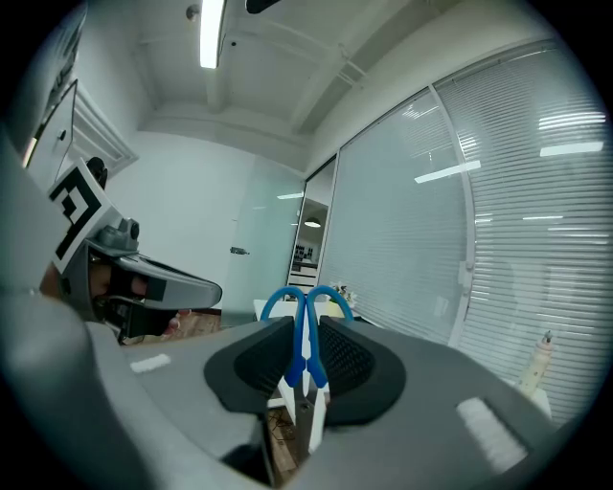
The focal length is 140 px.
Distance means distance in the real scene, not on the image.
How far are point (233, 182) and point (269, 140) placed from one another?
1244mm

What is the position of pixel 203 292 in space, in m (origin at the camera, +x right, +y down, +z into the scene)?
(-0.104, 0.048, 0.124)

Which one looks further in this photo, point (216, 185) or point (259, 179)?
point (259, 179)

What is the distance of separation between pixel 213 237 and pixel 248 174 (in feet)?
3.50

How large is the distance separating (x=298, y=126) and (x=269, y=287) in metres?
2.99

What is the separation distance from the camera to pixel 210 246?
176.8 centimetres

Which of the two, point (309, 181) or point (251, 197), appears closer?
point (251, 197)

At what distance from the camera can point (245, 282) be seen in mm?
1943

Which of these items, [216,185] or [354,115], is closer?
[354,115]

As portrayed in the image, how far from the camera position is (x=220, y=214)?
5.988ft

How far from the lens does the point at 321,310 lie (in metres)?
0.86

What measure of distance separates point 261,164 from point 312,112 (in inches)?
57.26

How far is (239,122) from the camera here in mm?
2082

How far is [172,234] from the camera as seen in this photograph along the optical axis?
155.7cm

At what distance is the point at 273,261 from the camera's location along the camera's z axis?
216.7 cm

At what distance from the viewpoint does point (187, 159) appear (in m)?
1.61

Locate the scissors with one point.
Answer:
[306, 335]

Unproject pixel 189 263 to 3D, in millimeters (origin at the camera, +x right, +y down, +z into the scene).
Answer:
(-1609, 263, 1648)
